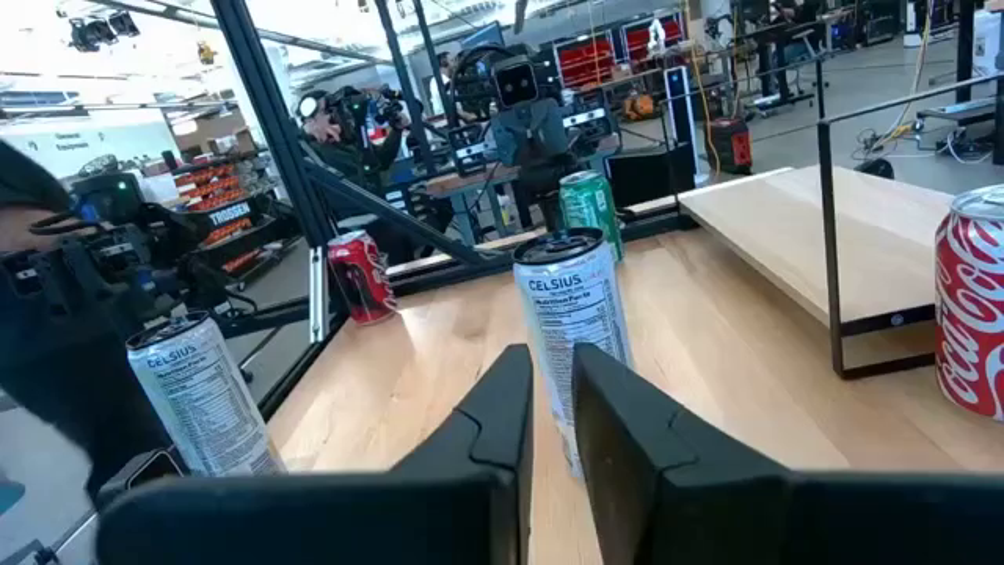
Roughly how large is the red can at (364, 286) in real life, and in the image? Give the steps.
Actual size ≈ 12.7 cm
Endpoints: (348, 233), (375, 321)
Size in pixels = √((375 - 348)² + (321 - 233)²) = 92 px
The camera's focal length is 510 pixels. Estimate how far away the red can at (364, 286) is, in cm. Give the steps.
Depth = focal length × actual size / size in pixels = 510 × 12.7 / 92 = 70.4 cm
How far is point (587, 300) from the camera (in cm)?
24.4
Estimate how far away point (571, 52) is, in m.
3.799
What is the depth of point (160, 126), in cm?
377.6
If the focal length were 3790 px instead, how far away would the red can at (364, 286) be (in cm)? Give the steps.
Depth = focal length × actual size / size in pixels = 3790 × 12.7 / 92 = 523.2 cm
